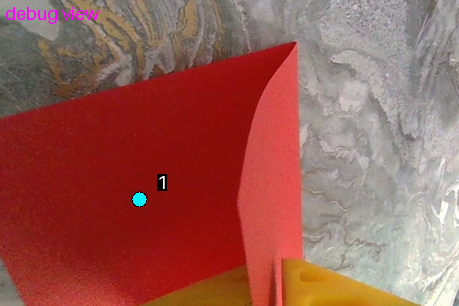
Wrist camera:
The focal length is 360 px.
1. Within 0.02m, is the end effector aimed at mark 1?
No
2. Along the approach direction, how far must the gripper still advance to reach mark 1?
0.006m
